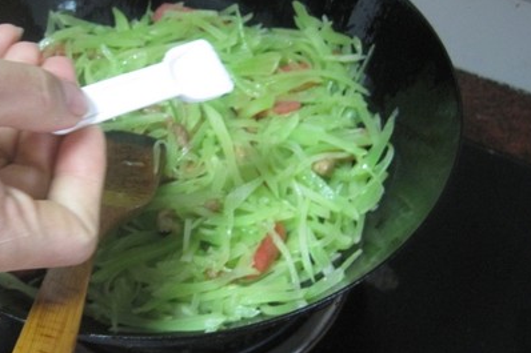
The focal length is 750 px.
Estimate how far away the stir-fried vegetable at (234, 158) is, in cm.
36.0
